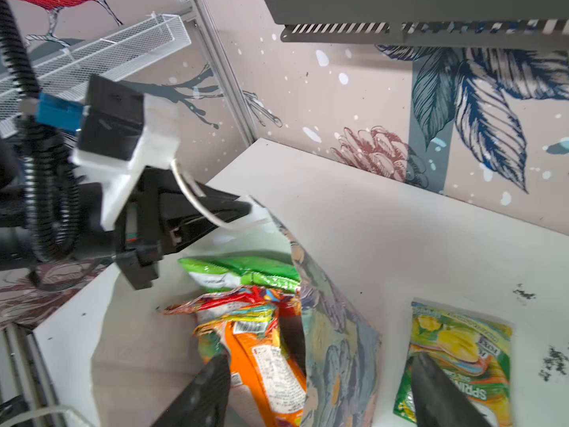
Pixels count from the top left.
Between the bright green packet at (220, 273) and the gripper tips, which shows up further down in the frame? In the frame, the gripper tips appear further down.
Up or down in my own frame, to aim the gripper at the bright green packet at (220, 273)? It's down in the gripper's frame.
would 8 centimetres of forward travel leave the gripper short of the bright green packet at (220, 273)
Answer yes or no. Yes
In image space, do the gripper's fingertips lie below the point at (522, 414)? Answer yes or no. No.
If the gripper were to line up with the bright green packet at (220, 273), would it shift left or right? Left for the bright green packet at (220, 273).
